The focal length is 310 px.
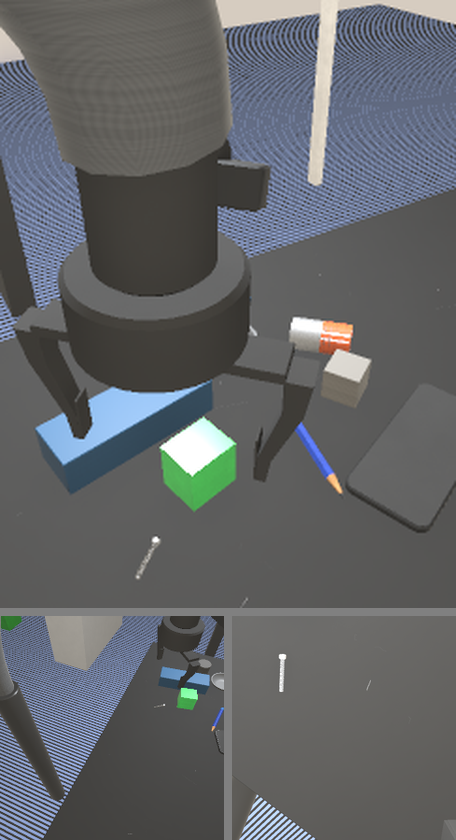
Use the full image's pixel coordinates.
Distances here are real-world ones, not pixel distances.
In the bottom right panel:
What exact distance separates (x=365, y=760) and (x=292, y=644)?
5.12 inches

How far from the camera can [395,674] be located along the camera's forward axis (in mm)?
275

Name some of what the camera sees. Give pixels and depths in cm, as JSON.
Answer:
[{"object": "bolt", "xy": [282, 671], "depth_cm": 26.5}]

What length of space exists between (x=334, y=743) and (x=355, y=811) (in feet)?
0.270

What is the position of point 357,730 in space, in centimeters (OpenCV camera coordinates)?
(1.3, 0.3, 29.3)

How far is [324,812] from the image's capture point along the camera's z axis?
0.325m

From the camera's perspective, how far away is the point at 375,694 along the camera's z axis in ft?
0.922

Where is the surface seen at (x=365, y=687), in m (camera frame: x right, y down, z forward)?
(0.019, -0.036, 0.278)

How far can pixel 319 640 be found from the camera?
0.858 ft

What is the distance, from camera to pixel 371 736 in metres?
0.296

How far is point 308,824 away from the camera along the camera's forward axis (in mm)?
330

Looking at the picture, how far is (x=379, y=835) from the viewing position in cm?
33.9

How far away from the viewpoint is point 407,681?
0.278 metres
